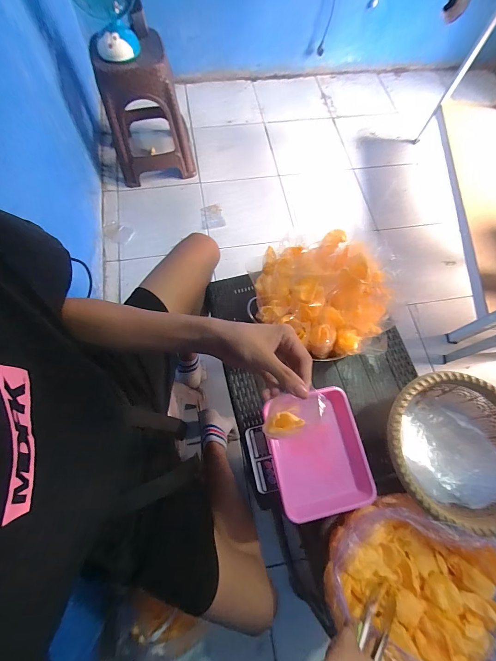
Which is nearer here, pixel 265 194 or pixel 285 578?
pixel 285 578

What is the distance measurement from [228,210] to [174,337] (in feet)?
4.113

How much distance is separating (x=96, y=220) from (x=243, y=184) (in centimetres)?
73.7

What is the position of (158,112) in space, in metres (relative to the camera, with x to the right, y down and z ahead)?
(-0.444, -1.076, 1.468)

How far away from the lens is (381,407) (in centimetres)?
69.9

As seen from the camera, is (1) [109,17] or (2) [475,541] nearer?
(2) [475,541]

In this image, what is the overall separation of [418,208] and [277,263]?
1.297 m

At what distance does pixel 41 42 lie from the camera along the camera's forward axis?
1.046m

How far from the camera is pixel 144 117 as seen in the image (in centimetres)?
151.4

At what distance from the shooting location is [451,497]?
1.889ft

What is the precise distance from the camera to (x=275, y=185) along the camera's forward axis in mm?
1568

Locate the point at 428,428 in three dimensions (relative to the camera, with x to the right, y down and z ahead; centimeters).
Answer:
(38.6, 20.8, 63.4)

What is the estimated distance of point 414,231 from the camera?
152.0cm

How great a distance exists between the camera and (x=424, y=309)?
1.357 meters

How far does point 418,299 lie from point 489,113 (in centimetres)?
109.3

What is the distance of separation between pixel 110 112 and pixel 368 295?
147.2cm

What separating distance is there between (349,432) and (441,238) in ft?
4.285

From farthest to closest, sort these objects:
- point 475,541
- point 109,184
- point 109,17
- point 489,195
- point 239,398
point 489,195 → point 109,184 → point 109,17 → point 239,398 → point 475,541

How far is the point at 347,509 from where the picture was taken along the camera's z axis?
55.5cm

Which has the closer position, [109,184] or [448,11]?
[109,184]

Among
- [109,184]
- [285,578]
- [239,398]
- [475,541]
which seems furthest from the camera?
[109,184]

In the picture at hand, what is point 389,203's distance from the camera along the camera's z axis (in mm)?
1617

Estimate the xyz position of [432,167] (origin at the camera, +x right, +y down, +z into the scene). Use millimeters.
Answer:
(1048, -925, 1687)
